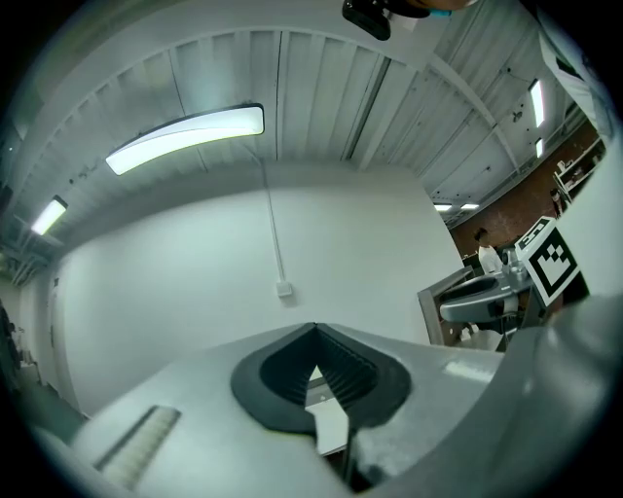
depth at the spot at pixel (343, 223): 1.129 m
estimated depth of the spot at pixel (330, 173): 1.329 m
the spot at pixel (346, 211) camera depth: 1.178 m
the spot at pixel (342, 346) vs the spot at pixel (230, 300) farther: The spot at pixel (230, 300)
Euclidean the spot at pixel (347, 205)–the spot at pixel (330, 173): 0.408 m
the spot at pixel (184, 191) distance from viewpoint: 1.017 m
